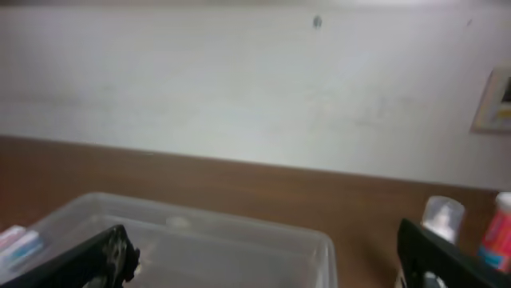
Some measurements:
(1) Is the gripper going to be short of the white bottle located at [438, 220] even after moving 30 centimeters in the direction it points? Return a boolean.
Solution: False
(2) Report the distance the orange tube located at [494, 235] lies ahead of the fingertips along the gripper's heading. Round it.
Solution: 16 centimeters.
(3) Sideways, where's the orange tube located at [494, 235] compared to the fingertips? Round it.
Solution: 28 centimeters right.
(4) is the white bottle located at [438, 220] left of the jaws
Return a boolean.
Solution: False
